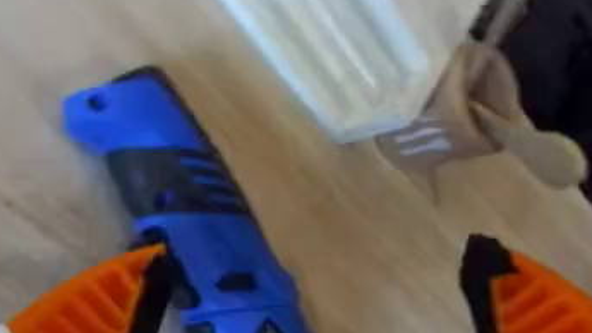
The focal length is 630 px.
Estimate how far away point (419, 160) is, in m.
0.370
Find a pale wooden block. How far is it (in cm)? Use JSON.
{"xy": [332, 19], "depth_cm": 30.8}
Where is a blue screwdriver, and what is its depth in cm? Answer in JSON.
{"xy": [213, 309], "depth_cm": 24.7}
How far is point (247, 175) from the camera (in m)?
0.309
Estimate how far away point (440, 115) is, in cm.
33.3
